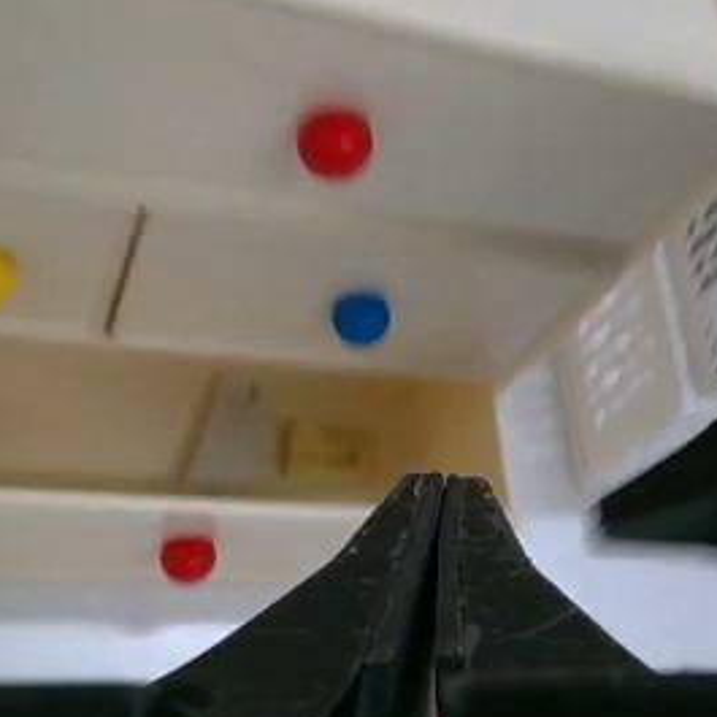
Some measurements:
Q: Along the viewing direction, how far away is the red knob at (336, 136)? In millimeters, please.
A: 257 millimeters
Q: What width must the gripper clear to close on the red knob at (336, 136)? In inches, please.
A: 0.7 inches
